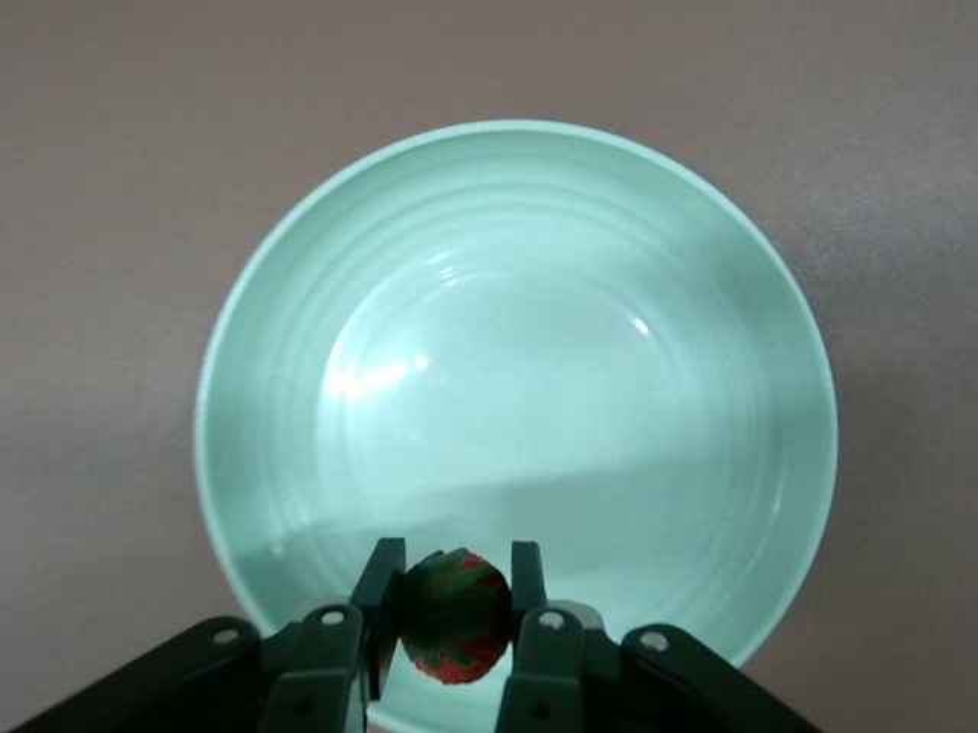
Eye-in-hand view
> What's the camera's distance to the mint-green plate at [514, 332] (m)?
0.200 meters, roughly.
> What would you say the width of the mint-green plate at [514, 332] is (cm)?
About 19.2 centimeters, judging by the image.
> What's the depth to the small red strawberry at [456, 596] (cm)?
13.9 centimeters, roughly.
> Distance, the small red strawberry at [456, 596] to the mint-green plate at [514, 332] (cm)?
approx 9.2 centimeters
